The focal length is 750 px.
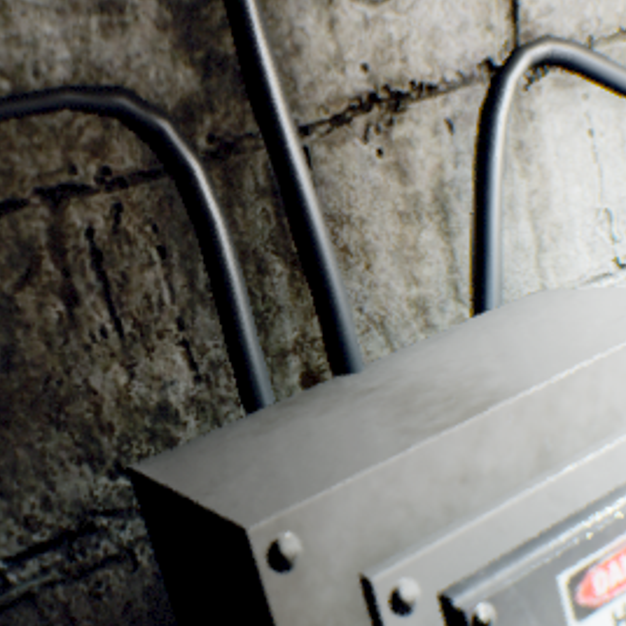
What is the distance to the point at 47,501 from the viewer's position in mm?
716

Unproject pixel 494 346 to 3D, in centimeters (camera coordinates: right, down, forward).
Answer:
(18, 4, 83)

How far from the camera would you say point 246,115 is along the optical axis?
82cm

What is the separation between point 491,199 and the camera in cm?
100

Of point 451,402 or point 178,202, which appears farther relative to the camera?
point 178,202

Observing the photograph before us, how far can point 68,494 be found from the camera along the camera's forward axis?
0.73m

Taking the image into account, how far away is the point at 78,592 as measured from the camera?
73 cm

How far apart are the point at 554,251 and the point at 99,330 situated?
660mm

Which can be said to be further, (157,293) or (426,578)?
(157,293)

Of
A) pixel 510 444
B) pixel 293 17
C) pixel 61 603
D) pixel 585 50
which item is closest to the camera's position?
pixel 510 444

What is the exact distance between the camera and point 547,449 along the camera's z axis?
69 cm

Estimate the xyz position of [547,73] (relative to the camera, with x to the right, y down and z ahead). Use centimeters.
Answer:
(30, -31, 109)

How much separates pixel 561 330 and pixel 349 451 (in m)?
0.31

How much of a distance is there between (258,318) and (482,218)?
1.08 feet

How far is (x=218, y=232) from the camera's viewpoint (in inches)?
30.9

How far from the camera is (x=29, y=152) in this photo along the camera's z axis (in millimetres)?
684

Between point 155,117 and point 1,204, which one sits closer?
point 1,204

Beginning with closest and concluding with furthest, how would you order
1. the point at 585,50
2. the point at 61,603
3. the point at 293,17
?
the point at 61,603 < the point at 293,17 < the point at 585,50

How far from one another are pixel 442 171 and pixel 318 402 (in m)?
0.38

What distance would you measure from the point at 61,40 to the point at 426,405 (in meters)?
0.48

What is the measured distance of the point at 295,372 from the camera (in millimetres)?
884

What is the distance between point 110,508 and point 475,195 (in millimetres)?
597

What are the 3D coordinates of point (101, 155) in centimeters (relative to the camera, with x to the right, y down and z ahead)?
(-21, -16, 73)
